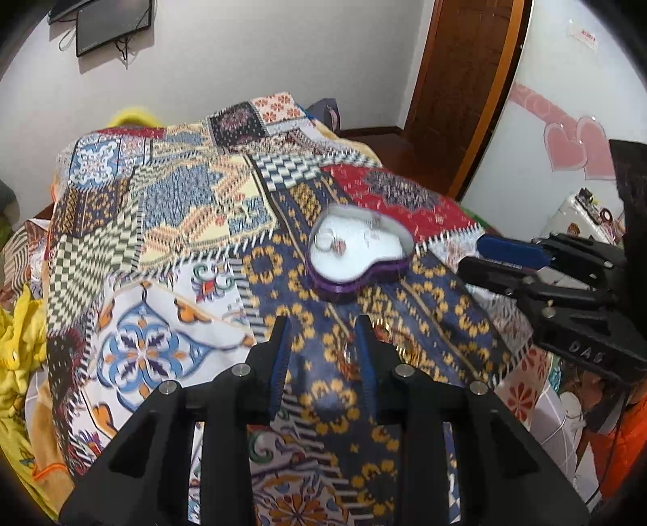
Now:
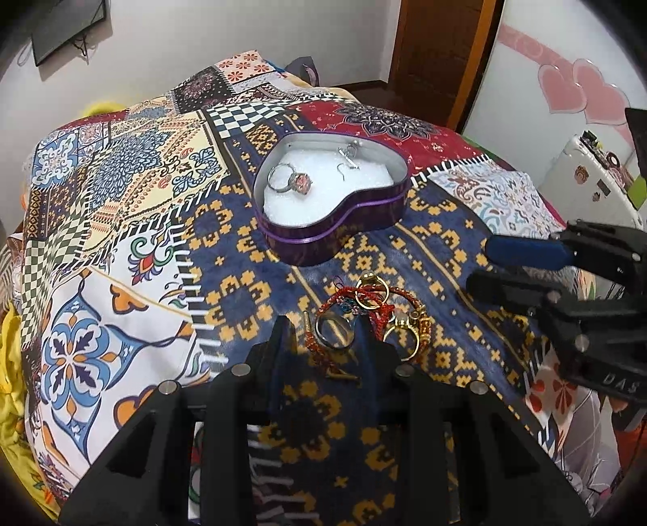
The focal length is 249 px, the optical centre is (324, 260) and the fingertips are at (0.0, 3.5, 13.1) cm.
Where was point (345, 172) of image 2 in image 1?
[369, 240]
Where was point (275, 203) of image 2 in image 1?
[319, 258]
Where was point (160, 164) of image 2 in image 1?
[215, 202]
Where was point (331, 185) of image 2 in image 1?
[359, 250]
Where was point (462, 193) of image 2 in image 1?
[451, 261]
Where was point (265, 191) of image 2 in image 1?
[311, 248]
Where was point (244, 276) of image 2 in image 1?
[294, 307]
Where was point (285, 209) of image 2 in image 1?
[327, 265]
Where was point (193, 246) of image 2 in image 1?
[252, 281]
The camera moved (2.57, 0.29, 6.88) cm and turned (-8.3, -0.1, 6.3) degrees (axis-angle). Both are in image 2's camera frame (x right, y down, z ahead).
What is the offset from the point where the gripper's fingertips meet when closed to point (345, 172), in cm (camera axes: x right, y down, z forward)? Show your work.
Same point in image 1: (369, 240)
Lens distortion: too large to triangulate
Depth ≈ 16.9 cm
Right of the camera ≈ 1.5 cm
Down from the camera ≈ -6.3 cm
From the fingertips = (right, down, depth) - fingertips = (1.5, -6.3, 16.9) - (0.0, 3.5, 13.1) = (1.5, -9.8, 3.8) cm
Would closing now pinch that exact spot? no
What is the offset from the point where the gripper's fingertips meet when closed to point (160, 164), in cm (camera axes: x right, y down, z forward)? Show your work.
Same point in image 1: (215, 202)
Lens distortion: too large to triangulate
Depth ≈ 20.5 cm
Right of the camera ≈ -17.2 cm
Down from the camera ≈ -10.1 cm
From the fingertips = (right, down, depth) - fingertips = (-17.2, -10.1, 20.5) - (0.0, 3.5, 13.1) = (-17.2, -13.6, 7.4) cm
Would closing now pinch that exact spot? no
